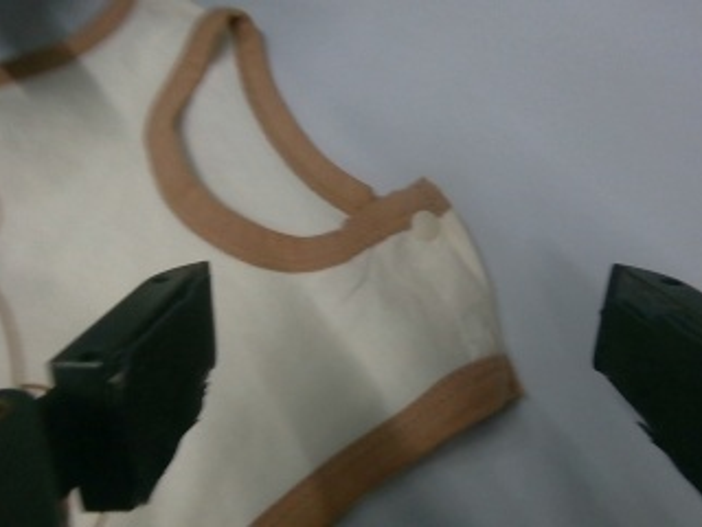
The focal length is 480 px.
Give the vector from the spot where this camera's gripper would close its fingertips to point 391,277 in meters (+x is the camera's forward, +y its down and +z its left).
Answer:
(0.028, -0.002, -0.002)

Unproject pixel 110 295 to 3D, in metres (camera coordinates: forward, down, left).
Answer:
(0.144, 0.010, 0.072)

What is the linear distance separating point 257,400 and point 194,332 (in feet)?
0.163

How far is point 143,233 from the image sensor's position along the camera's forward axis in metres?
0.153

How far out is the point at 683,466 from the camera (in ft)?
0.233

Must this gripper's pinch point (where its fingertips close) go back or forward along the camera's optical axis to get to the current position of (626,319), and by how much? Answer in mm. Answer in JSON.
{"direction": "back", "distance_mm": 28}

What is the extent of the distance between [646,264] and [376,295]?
7.8 centimetres

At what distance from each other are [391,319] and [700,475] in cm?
7.8

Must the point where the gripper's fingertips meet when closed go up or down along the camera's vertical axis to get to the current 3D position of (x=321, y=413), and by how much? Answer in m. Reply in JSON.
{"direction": "down", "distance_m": 0.032}

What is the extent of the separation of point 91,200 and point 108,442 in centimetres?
12.2

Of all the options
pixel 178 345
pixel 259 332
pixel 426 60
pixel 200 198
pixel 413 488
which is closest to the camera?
pixel 178 345

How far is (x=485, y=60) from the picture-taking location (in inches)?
6.98

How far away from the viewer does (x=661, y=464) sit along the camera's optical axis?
11.2cm

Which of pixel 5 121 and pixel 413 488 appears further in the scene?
pixel 5 121

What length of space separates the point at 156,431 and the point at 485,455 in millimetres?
80

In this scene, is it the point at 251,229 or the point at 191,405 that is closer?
the point at 191,405

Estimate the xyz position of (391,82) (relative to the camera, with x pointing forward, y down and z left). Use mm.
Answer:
(176, -67, -15)

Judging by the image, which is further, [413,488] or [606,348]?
[413,488]

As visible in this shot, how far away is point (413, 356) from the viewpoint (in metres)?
0.128

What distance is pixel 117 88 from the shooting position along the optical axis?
18.5 centimetres

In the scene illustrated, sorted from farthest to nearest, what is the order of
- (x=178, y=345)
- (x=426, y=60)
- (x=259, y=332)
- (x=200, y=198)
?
1. (x=426, y=60)
2. (x=200, y=198)
3. (x=259, y=332)
4. (x=178, y=345)

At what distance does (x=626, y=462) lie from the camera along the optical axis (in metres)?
0.113

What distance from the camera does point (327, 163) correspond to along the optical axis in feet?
0.527

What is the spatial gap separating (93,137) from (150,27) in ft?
0.199

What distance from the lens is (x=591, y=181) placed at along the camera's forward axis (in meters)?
0.149

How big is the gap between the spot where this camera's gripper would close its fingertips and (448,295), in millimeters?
29

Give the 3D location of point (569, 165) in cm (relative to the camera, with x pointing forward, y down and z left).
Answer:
(15.3, -3.2, -7.1)
